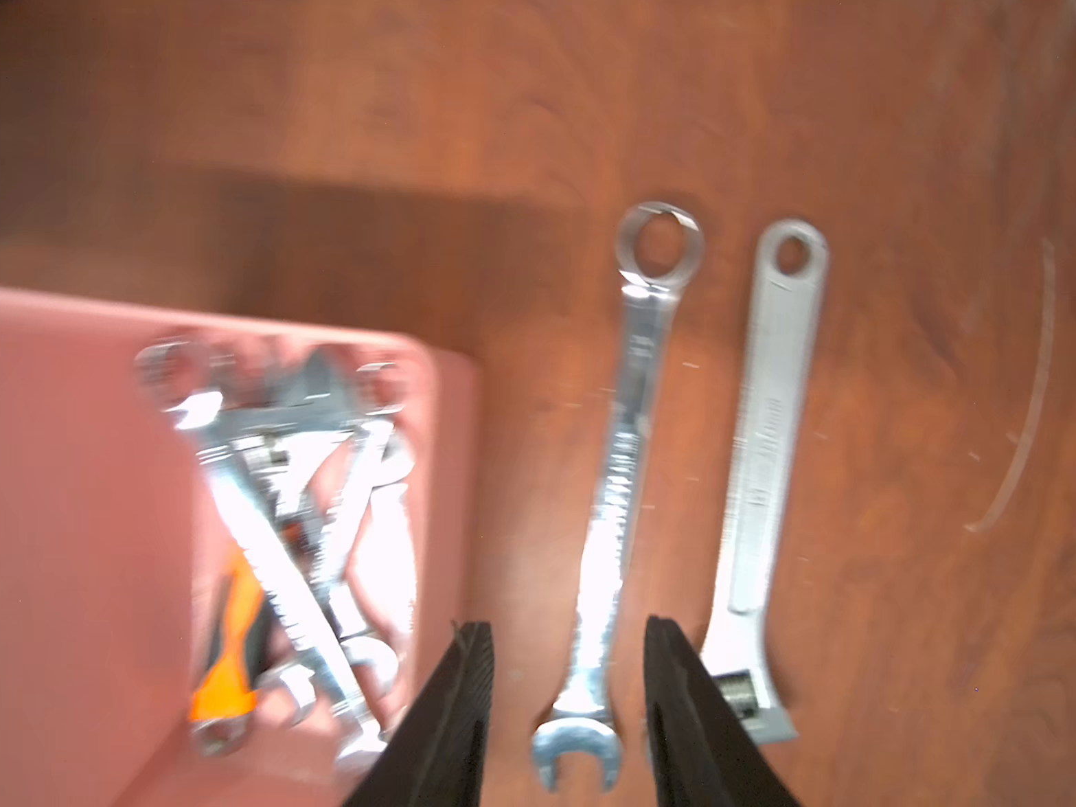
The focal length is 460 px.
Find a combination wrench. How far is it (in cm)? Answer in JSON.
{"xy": [624, 440], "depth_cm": 20.7}
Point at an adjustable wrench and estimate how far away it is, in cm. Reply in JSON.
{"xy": [762, 440], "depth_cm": 19.8}
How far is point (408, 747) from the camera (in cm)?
6.1
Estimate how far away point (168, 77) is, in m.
0.209
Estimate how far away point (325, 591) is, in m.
0.225
